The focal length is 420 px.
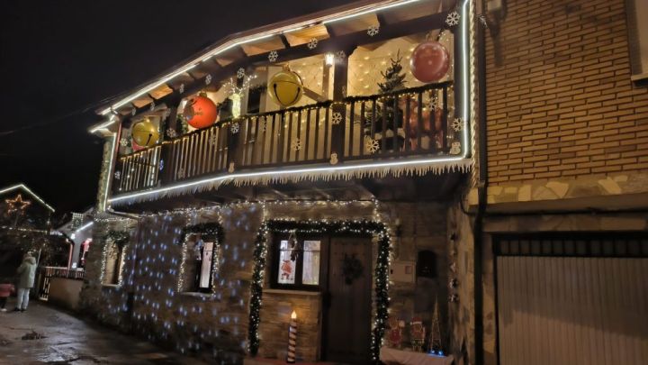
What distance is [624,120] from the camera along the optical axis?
16.9 ft

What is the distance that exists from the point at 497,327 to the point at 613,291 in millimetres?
1389

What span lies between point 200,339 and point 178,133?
560 centimetres

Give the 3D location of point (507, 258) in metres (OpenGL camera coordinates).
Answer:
(2.41, -0.99, -5.57)

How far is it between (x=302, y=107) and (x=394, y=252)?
3.31 metres

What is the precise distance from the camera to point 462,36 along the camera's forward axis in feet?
22.5

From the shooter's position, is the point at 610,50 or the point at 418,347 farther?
the point at 418,347

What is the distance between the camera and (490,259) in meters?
5.63

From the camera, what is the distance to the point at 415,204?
834cm

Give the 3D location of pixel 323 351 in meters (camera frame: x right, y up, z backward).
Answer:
(-0.01, -3.46, -8.70)

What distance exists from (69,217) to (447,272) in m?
29.4

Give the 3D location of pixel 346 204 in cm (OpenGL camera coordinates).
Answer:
(48, -46, -892)

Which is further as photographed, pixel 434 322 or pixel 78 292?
pixel 78 292

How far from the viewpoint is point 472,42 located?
256 inches

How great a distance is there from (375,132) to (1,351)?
9.04m

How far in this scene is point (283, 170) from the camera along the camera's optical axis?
8.01 meters

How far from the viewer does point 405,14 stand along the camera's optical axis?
784 cm

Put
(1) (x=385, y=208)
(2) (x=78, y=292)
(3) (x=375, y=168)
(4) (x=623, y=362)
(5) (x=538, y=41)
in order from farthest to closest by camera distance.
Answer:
(2) (x=78, y=292)
(1) (x=385, y=208)
(3) (x=375, y=168)
(5) (x=538, y=41)
(4) (x=623, y=362)

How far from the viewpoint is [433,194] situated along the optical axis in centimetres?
795

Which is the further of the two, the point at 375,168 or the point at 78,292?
the point at 78,292

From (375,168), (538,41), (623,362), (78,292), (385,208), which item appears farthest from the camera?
(78,292)

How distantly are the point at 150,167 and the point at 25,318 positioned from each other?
23.0 feet

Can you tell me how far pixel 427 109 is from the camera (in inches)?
280
